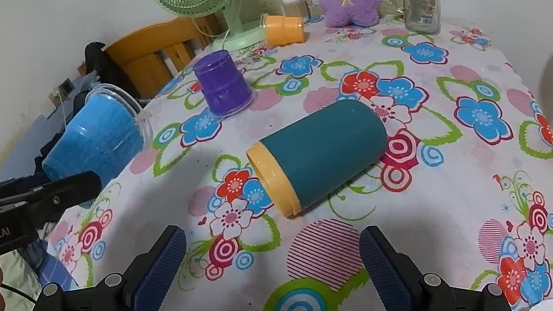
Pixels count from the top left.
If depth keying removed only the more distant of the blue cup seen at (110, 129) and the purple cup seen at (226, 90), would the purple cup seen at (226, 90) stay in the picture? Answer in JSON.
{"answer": "no"}
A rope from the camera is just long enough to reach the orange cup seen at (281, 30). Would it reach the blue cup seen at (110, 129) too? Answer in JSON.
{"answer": "yes"}
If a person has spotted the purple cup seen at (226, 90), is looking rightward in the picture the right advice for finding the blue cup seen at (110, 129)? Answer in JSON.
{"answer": "no"}
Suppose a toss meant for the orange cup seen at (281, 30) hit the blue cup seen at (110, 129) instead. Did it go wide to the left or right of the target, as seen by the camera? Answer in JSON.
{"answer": "left"}
